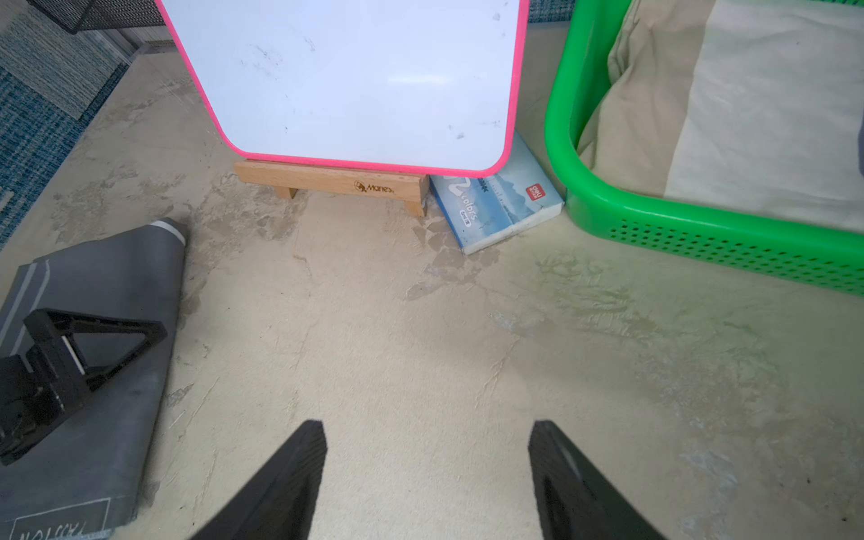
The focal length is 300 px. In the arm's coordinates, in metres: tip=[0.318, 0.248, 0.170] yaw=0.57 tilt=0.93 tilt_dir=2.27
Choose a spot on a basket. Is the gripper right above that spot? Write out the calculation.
Basket: at (613, 212)
Going straight down, the gripper lands at: (461, 433)
Offset right in the image: about 0.103 m
Offset up in the image: about 0.112 m
Image right, in the arm's axes = (cos(yaw), sin(yaw)) = (cos(0.57), sin(0.57)) = (0.842, 0.540)
Image up, in the arm's axes = (-sin(yaw), cos(yaw)) = (-0.540, 0.842)
Move = offset right * image right + offset up * image up = 0.103 * (0.842, 0.540) + 0.112 * (-0.540, 0.842) = (0.026, 0.150) m
Goal = tip + move = (0.318, 0.248) + (0.026, 0.150) = (0.344, 0.398) m
Distance to move = sqrt(0.026^2 + 0.150^2) = 0.152 m
Lined up (within 0.02 m)? 0.152 >= 0.02, so no
